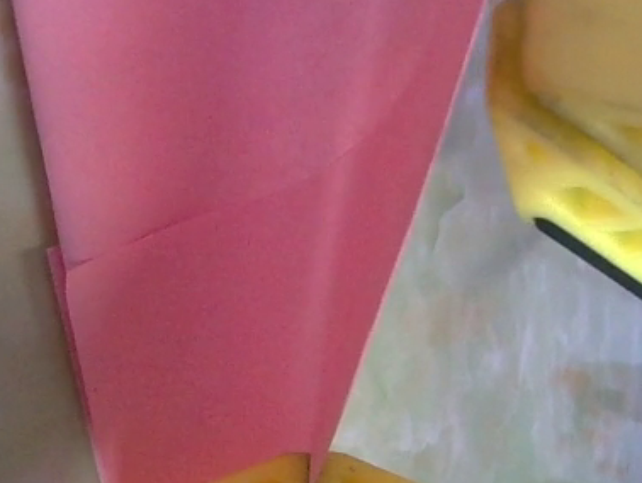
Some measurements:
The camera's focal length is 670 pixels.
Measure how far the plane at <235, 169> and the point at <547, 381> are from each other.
Looks like 19.3 cm.

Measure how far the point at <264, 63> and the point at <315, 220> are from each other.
Looks like 2.5 cm.

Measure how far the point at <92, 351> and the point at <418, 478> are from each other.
Looks like 10.1 cm.

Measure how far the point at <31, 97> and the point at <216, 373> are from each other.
Looks like 4.4 cm.

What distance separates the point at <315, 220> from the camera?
That's 10.5 cm.

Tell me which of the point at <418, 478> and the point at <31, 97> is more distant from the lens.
The point at <418, 478> is further.

